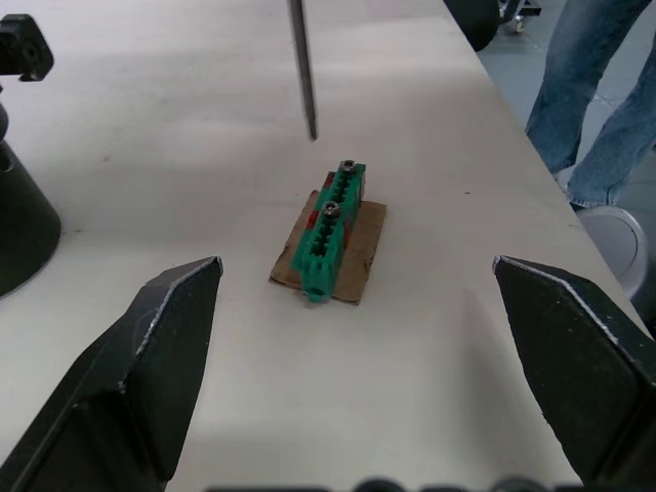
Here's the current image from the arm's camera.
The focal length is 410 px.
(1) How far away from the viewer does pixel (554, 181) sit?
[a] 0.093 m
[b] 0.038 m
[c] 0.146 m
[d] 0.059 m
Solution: c
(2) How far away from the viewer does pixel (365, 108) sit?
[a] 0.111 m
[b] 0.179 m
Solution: b
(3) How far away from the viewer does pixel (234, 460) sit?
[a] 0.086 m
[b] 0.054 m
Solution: a
